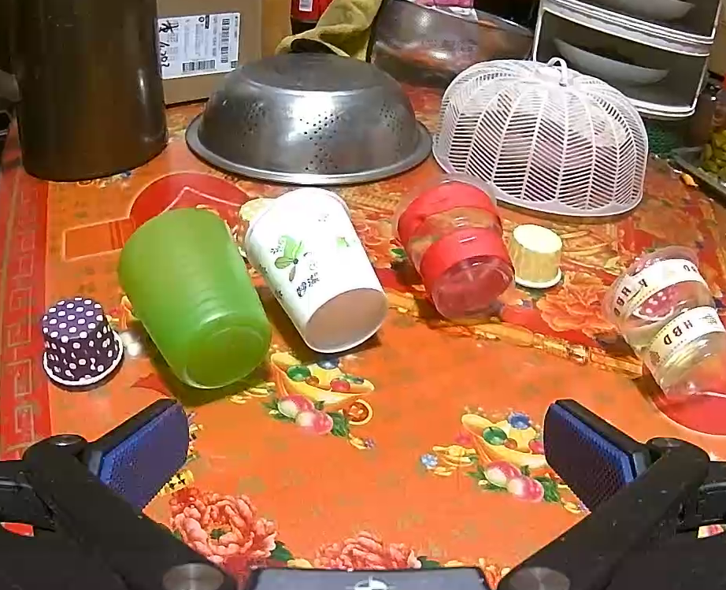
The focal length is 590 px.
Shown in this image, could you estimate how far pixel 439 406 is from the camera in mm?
318

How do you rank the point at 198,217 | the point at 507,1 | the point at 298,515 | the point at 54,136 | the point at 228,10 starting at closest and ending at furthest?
the point at 298,515, the point at 198,217, the point at 54,136, the point at 228,10, the point at 507,1

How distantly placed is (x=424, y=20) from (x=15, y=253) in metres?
0.58

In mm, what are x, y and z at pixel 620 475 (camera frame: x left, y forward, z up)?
(-49, 101, -35)

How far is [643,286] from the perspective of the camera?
32.6 centimetres

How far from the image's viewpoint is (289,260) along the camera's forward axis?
324 millimetres

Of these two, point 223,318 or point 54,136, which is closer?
point 223,318

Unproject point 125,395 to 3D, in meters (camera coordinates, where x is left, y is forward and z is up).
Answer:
(0.130, 0.300, -0.056)

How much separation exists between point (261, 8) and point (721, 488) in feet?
2.26

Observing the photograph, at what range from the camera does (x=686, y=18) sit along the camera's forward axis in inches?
22.89

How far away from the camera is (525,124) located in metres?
0.48

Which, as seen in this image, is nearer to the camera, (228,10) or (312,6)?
(228,10)

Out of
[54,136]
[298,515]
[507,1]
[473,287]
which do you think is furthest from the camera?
[507,1]

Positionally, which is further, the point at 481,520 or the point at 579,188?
the point at 579,188

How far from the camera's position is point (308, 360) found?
338mm

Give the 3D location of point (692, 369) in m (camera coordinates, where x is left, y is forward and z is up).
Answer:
(-0.193, 0.304, -0.046)

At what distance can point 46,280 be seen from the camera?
0.37 m

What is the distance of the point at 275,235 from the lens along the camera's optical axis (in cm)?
33.4

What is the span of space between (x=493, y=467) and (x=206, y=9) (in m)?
0.57

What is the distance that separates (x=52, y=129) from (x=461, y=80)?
1.286 ft

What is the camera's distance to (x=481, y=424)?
31.0 centimetres

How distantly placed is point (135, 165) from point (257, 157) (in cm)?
12.0

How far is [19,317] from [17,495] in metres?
0.31
